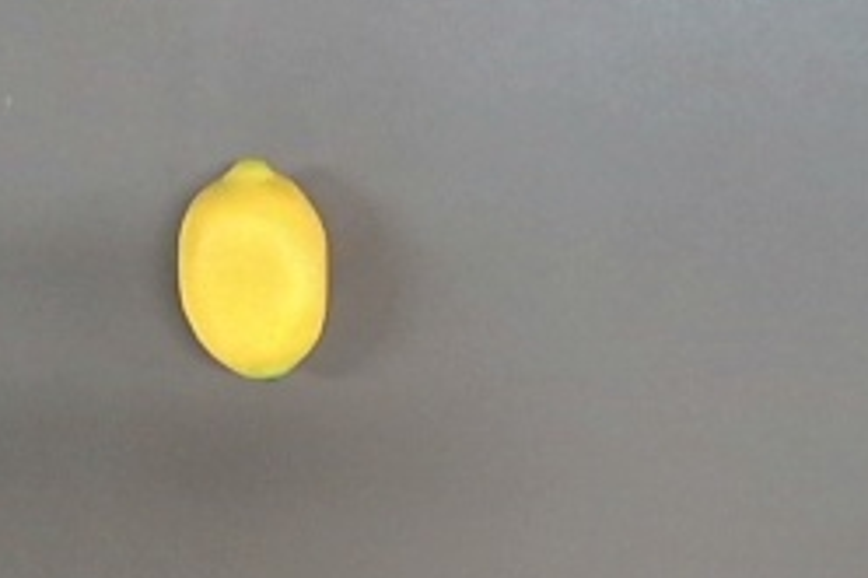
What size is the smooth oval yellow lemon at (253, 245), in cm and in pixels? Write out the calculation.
Real size ≈ 9.0 cm
Opposite edges: (253, 159), (253, 376)
Size in the image = 376 - 159 = 217 px
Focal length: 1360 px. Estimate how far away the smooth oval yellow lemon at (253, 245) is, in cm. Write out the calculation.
Depth = focal length × real size / size in the image = 1360 × 9.0 / 217 = 56.4 cm
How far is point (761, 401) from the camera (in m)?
0.601
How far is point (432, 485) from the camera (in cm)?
60.9
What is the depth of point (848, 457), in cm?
60.3
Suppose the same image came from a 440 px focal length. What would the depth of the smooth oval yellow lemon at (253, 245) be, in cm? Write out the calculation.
Depth = focal length × real size / size in the image = 440 × 9.0 / 217 = 18.2 cm
